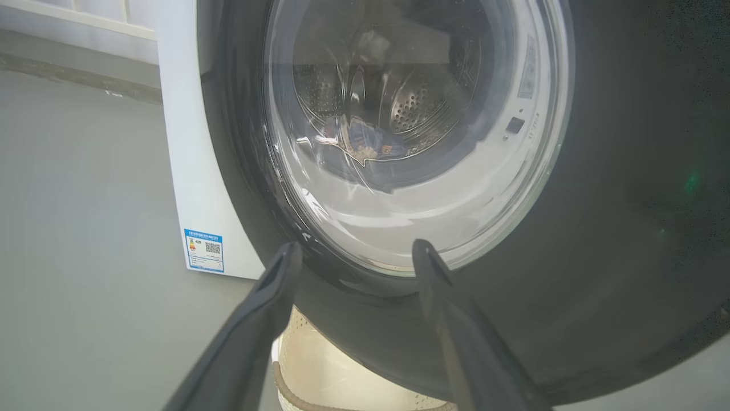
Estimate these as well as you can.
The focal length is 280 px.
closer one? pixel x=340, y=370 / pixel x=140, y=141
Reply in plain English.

Pixel x=340, y=370, it seems.

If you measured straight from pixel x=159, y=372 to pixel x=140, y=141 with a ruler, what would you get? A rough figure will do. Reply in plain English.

Close to 665 millimeters.

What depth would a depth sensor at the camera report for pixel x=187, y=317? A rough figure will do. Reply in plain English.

It's 474 millimeters away.

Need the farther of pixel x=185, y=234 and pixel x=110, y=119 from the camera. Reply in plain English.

I think pixel x=110, y=119.

